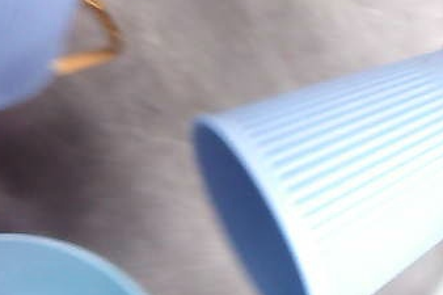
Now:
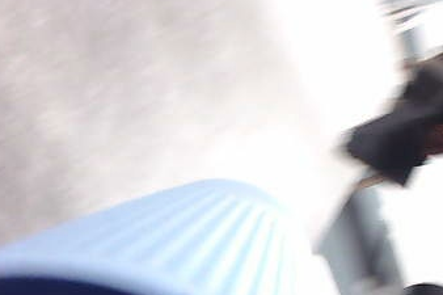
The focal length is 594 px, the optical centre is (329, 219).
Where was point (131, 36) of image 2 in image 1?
[269, 94]
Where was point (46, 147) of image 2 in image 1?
hidden
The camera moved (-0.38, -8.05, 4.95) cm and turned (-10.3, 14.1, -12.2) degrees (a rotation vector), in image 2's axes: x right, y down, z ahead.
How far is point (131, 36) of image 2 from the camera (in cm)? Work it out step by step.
Match in image 1: (269, 94)
Lens distortion: small
Without the rotation = (269, 94) rotated by (10.3, -14.1, 12.2) degrees = (151, -61)
Parallax in y = -61 − 36 = -97 px
Pixels from centre = -61 − 219 = -280 px
Depth = (focal length × move down − pixels from centre × move ahead) ÷ parallax = (594 × (-8.05) − (-280) × 4.95) ÷ (-97) = (-4781.7 − (-1386)) ÷ (-97) = -3395.7 ÷ (-97) = 35.0 cm
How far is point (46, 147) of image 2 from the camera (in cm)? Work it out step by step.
Match in image 1: hidden, so can't triangulate
Estimated depth ≈ 28.9 cm
